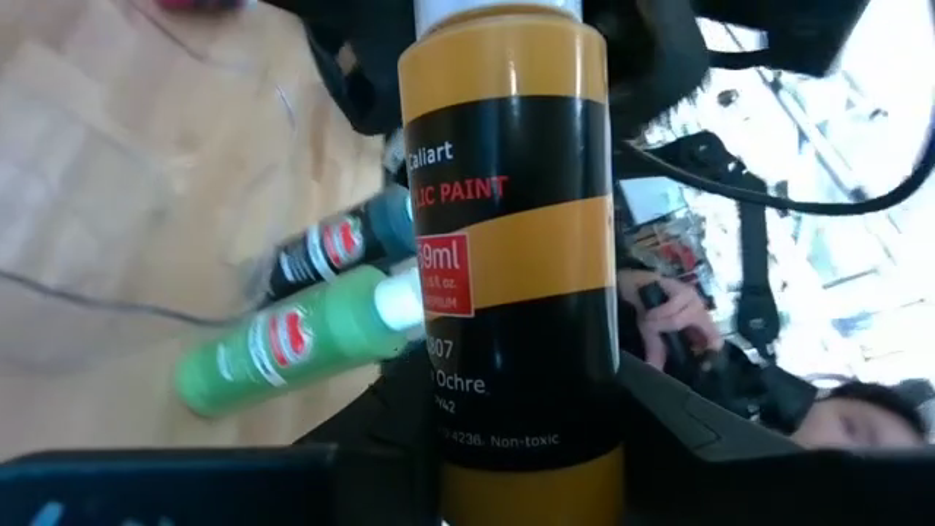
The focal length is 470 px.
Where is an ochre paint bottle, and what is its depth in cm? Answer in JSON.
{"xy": [504, 63], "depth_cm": 6.6}
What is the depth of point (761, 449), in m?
0.057
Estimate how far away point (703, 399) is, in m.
0.072
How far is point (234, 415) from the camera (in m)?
0.302
